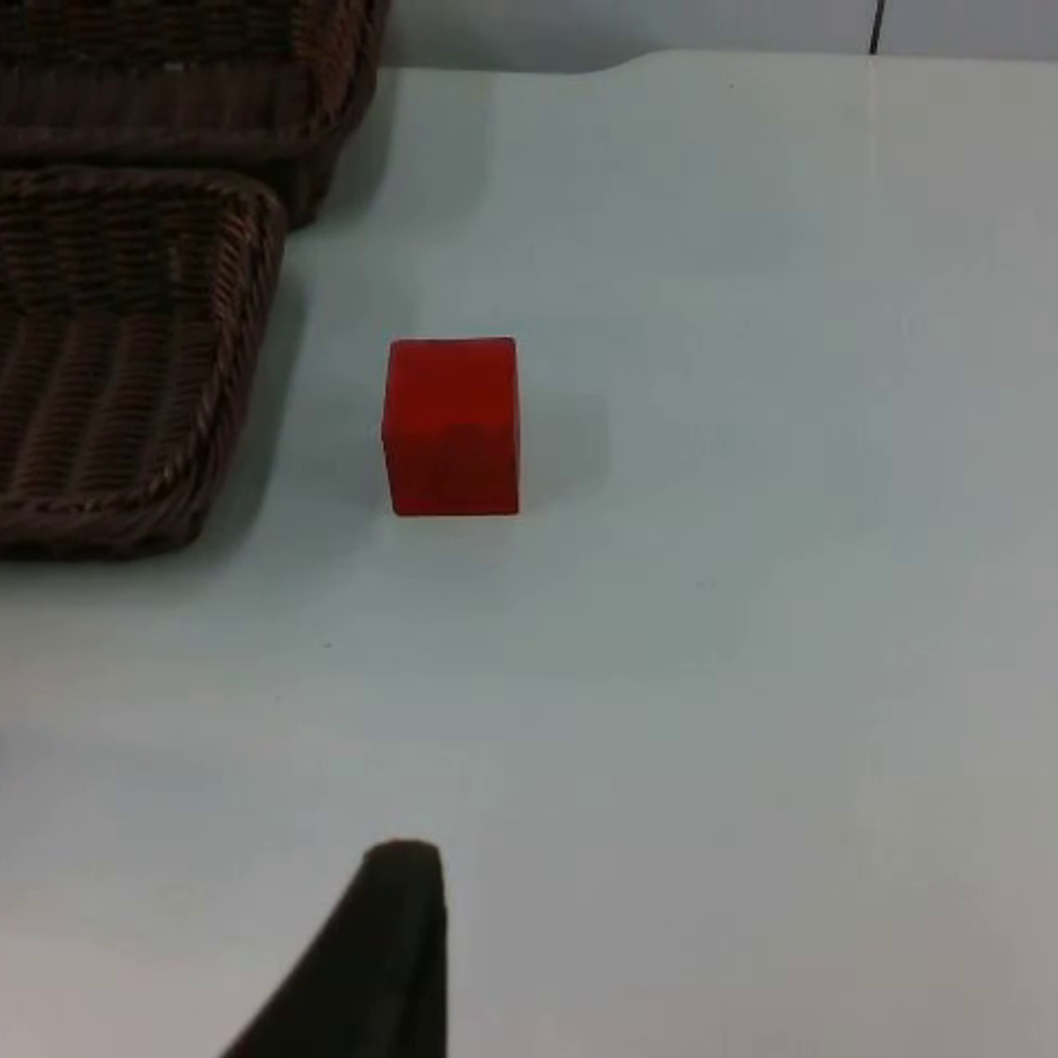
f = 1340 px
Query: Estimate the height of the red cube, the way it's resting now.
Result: 5.0 cm
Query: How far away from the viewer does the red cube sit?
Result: 48.3 cm
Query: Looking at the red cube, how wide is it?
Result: 4.9 cm
